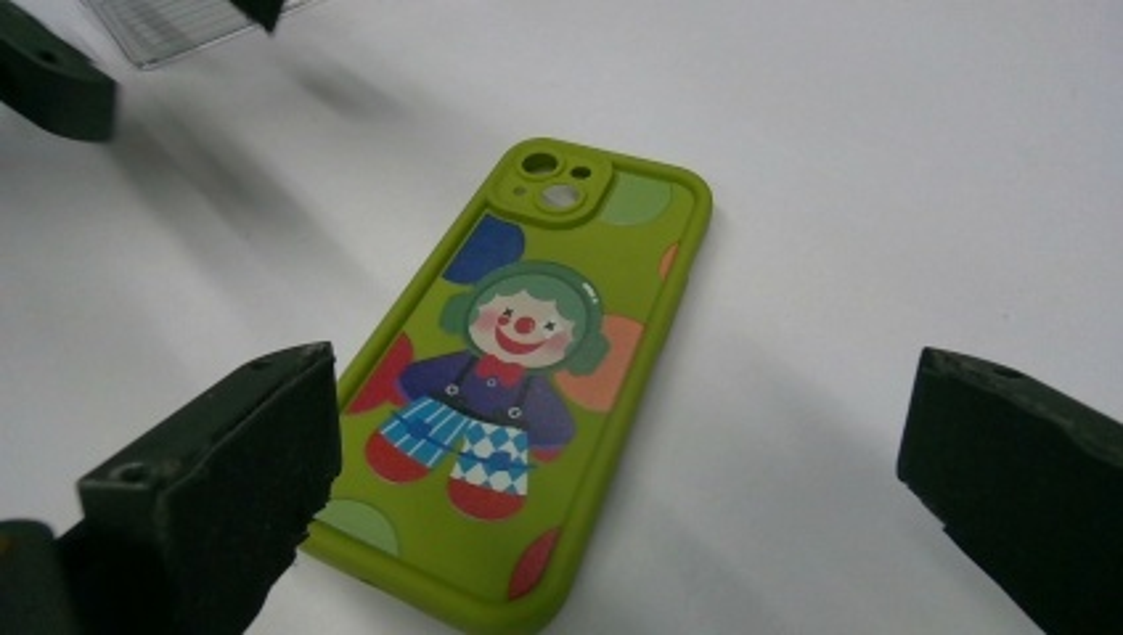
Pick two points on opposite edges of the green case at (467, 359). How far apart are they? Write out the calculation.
Real size ≈ 7.4 cm
Edge pixels: (380, 326), (628, 420)
Size in the image = √((628 - 380)² + (420 - 326)²) = 265 px
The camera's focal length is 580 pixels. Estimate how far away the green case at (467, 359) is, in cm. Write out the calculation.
Depth = focal length × real size / size in the image = 580 × 7.4 / 265 = 16.2 cm
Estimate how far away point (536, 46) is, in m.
0.27
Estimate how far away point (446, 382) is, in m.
0.15
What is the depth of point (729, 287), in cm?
18.0
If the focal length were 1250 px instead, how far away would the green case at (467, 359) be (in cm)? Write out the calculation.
Depth = focal length × real size / size in the image = 1250 × 7.4 / 265 = 34.9 cm
